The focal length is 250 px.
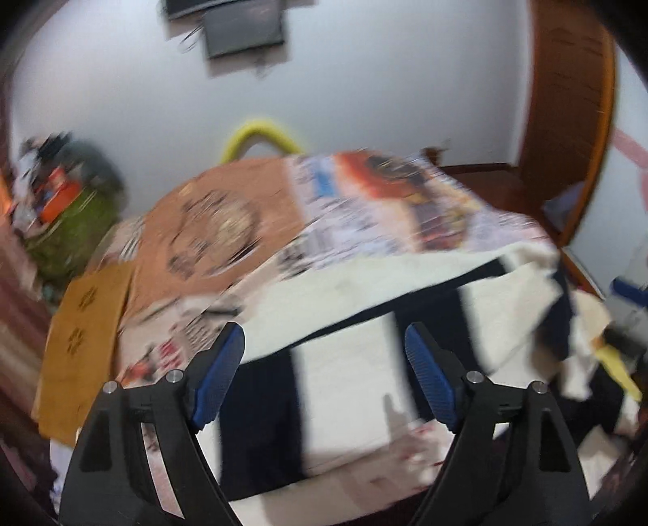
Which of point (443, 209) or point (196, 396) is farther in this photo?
point (443, 209)

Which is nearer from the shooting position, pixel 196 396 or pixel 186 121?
pixel 196 396

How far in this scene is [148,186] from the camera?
1.151 meters

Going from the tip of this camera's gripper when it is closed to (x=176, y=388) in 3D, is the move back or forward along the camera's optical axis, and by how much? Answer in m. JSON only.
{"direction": "back", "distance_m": 0.067}

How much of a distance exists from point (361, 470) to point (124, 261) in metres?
0.748

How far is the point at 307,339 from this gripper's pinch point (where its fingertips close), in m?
0.133

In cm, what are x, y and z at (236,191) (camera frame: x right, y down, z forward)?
(-20.5, -16.3, 54.0)

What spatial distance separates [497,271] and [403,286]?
124mm

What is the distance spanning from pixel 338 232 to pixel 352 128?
1.160 m

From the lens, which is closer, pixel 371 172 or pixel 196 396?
pixel 196 396

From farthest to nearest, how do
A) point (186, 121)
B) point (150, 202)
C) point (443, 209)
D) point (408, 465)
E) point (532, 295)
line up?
point (150, 202), point (186, 121), point (443, 209), point (532, 295), point (408, 465)

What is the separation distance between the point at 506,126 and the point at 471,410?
238.6cm

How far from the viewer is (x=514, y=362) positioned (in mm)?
199

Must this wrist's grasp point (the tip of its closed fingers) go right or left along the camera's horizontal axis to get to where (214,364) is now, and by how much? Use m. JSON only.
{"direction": "left", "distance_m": 0.039}

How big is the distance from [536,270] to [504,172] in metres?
2.157

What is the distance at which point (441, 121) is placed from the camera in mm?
1360

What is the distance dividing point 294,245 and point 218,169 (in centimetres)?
41.3

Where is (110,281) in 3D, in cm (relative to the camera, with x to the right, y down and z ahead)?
(-56.2, 5.3, 47.2)

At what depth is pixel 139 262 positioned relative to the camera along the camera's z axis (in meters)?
0.458

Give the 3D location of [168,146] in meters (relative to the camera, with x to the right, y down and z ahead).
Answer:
(-0.846, -0.625, 1.048)

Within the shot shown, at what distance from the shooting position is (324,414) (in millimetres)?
197

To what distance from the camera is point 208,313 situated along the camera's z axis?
32.5 cm

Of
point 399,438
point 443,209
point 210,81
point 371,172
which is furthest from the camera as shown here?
point 210,81

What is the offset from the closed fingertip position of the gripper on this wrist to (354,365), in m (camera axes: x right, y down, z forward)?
(0.029, 0.064, 0.092)

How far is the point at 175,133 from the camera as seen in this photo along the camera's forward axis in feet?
3.348

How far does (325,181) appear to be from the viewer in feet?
1.875

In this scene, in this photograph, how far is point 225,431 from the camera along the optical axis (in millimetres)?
194
